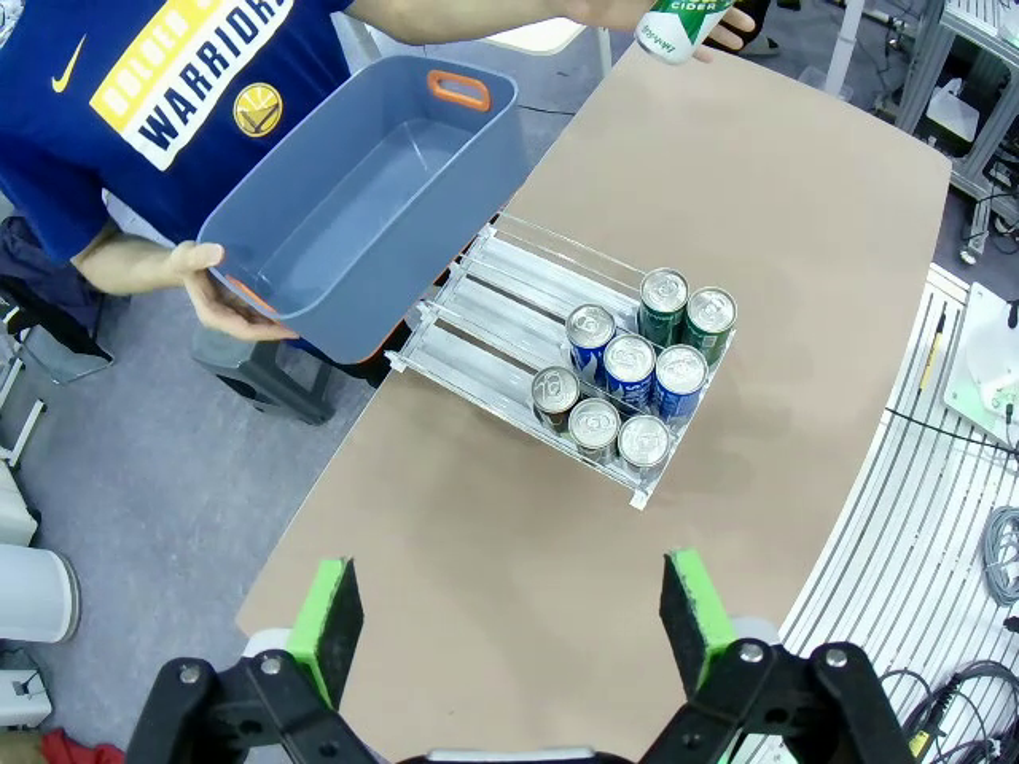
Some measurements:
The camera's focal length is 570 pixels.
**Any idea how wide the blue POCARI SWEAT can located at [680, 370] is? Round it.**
roughly 5 centimetres

